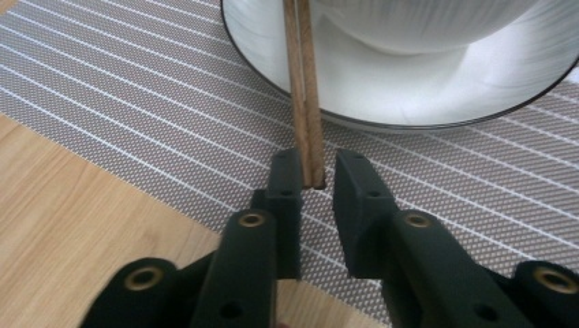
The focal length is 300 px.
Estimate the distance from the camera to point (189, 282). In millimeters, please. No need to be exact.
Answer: 63 millimeters
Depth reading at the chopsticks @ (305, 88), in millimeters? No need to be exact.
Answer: 106 millimeters
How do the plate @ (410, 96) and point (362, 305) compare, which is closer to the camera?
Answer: point (362, 305)
